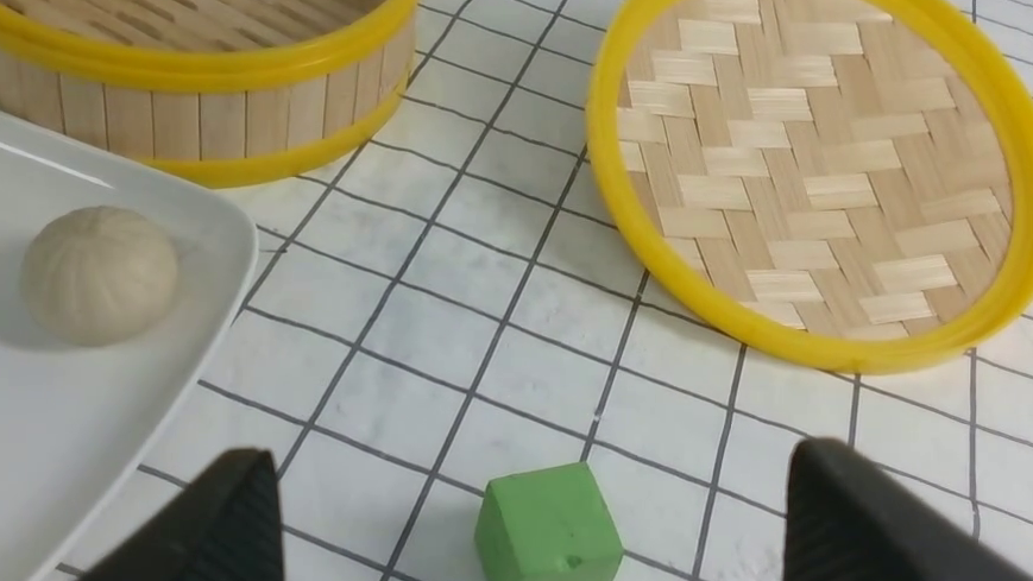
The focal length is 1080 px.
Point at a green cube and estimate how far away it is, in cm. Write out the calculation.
Location: (546, 535)
Edge pixels: (480, 558), (614, 527)
Apparent size = √((614 - 480)² + (558 - 527)²) = 138 px
Real size ≈ 4.6 cm
Distance = focal length · real size / apparent size = 1080 · 4.6 / 138 = 36.0 cm
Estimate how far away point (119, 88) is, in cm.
42.9
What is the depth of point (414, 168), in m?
0.50
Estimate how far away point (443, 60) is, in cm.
57.2
